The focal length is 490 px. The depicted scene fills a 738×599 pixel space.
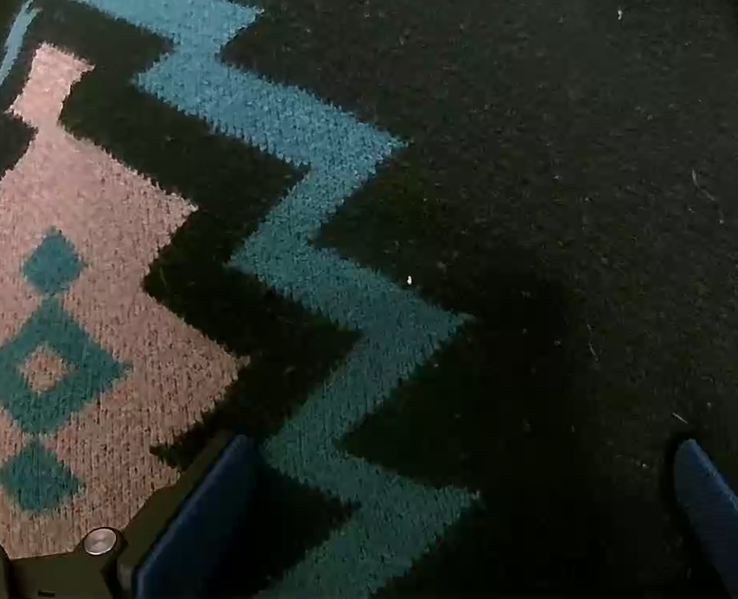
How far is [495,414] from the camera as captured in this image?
99 millimetres

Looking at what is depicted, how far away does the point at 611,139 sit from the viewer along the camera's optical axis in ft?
0.36

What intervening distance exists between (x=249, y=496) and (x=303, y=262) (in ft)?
0.17

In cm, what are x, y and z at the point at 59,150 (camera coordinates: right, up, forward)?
(-9.9, 4.4, 12.4)

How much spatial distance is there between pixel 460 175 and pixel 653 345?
0.201 feet

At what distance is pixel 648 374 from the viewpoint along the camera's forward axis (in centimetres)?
9.7

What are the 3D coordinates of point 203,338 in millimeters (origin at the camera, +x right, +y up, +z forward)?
(-39, -9, 108)

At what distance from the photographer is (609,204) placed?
10.6 cm

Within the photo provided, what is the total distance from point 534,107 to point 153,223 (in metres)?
0.10

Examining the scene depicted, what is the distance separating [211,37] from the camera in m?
0.13

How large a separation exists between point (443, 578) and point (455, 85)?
11.9 centimetres

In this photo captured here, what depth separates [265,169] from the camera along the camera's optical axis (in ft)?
0.38

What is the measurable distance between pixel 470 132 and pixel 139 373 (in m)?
0.10

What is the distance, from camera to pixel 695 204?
4.11 inches

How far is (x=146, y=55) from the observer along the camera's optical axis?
12.9 cm

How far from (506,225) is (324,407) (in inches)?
2.26

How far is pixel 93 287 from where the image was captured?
11.4cm

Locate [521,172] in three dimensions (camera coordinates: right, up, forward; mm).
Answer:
(36, 31, 110)
